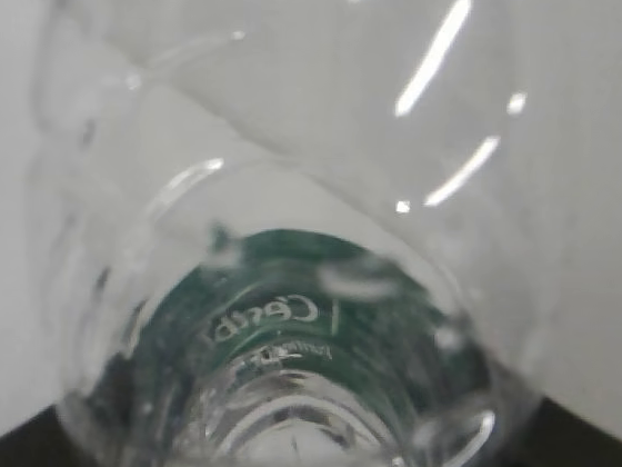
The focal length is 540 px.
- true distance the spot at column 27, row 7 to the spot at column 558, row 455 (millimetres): 564
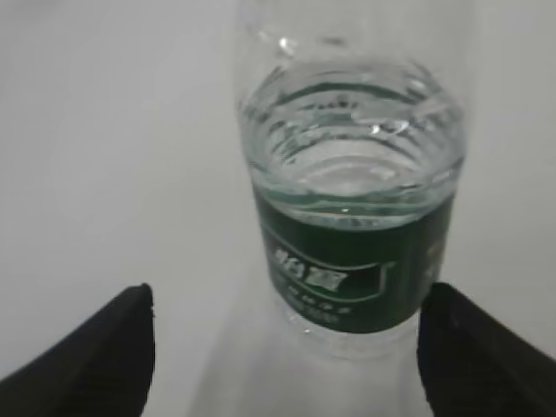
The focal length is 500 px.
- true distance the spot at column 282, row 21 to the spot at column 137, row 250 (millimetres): 196
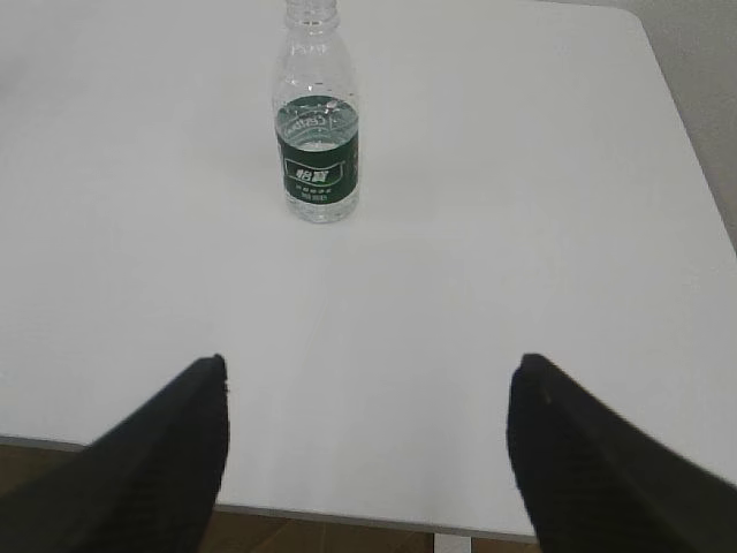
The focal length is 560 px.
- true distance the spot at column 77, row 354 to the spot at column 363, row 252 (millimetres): 207
